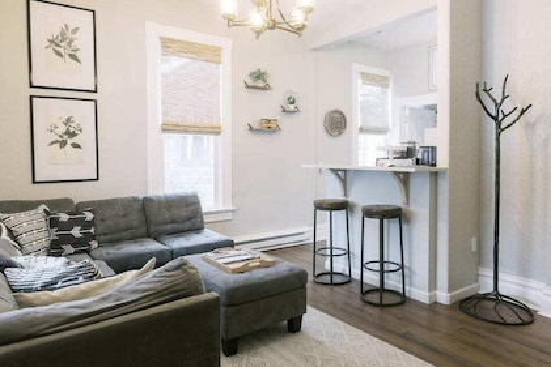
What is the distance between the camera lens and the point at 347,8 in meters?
4.64

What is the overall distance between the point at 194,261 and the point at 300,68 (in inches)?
134

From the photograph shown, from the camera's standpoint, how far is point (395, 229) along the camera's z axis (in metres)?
3.64

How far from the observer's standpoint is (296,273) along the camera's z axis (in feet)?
9.40

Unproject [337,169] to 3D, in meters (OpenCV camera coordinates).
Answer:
(0.62, -0.15, 3.93)

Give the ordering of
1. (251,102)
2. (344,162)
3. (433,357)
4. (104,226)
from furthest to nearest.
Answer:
(344,162) > (251,102) > (104,226) > (433,357)

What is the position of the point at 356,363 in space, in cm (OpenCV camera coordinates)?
(50, 110, 245)

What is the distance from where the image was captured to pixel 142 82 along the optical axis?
172 inches

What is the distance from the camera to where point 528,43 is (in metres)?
3.11

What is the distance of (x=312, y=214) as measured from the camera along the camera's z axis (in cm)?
573

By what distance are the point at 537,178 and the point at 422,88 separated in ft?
11.0

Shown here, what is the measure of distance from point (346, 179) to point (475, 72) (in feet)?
5.23

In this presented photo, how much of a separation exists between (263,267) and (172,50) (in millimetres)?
2845

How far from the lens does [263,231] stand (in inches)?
208

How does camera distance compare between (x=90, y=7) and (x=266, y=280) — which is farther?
(x=90, y=7)

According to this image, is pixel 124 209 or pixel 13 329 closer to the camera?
pixel 13 329

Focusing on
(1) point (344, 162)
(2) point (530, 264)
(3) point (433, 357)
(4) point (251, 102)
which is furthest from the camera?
(1) point (344, 162)

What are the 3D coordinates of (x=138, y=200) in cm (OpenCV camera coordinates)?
(-138, 16, 414)

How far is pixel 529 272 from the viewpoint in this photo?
10.6 ft

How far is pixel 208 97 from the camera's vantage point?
4.76 meters

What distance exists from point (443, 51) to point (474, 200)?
4.45 feet

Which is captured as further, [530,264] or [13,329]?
[530,264]

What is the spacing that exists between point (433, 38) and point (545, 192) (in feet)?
11.7
